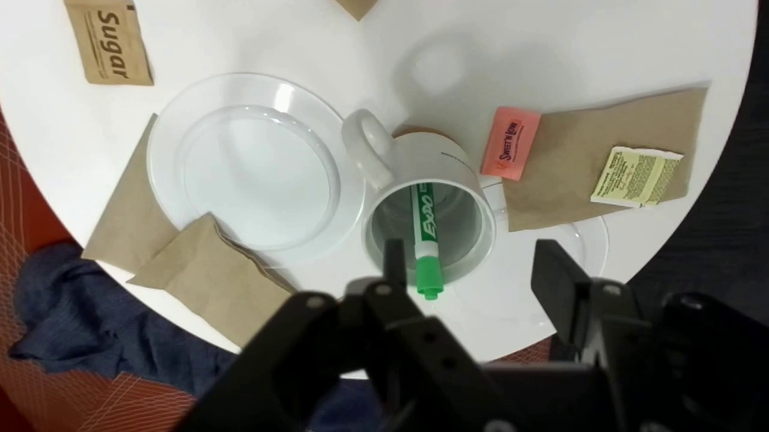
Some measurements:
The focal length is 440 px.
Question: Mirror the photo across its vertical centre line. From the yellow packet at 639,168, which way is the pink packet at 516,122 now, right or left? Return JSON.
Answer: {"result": "right"}

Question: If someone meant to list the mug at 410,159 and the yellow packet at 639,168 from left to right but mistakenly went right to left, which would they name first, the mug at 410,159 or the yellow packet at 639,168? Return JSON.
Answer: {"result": "the yellow packet"}

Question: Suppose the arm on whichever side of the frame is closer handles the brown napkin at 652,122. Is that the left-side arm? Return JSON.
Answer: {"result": "no"}

